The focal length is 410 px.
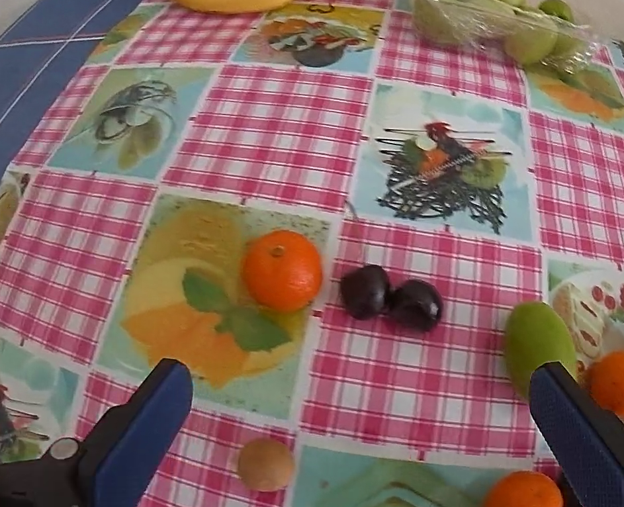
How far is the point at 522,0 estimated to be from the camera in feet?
1.003

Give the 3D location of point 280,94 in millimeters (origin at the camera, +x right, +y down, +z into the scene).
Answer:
(-25, -117, 285)

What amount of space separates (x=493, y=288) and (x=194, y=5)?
14.74 inches

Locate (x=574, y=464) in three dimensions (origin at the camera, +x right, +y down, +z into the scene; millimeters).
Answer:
(60, 51, 71)

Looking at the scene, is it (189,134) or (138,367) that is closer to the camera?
(138,367)

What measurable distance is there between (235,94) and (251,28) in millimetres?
98

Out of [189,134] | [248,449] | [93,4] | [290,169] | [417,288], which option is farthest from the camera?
[93,4]

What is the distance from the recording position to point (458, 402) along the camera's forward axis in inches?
7.29

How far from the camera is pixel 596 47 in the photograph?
9.62 inches

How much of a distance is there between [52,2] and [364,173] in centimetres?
57.4

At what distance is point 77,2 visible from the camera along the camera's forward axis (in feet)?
1.367

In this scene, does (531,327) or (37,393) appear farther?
(37,393)

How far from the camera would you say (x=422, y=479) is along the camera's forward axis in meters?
0.169

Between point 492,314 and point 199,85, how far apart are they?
10.59 inches

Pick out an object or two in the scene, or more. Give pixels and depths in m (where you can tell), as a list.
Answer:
- green mango (538, 355)
- small brown fruit (265, 464): 0.161 m

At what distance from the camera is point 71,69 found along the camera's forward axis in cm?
33.4

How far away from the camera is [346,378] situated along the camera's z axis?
0.642 feet

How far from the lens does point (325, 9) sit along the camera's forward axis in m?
0.346
